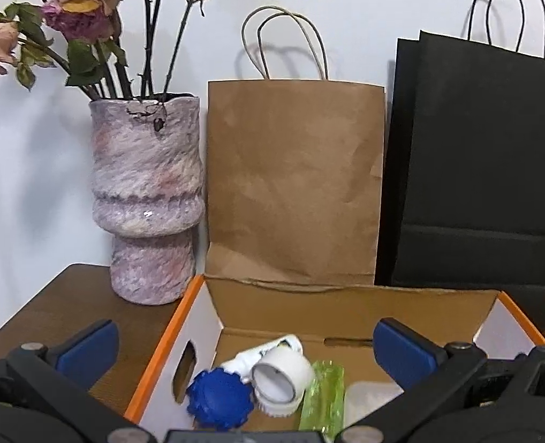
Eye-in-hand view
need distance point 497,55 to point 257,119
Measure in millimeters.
279 mm
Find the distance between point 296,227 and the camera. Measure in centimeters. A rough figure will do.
45 cm
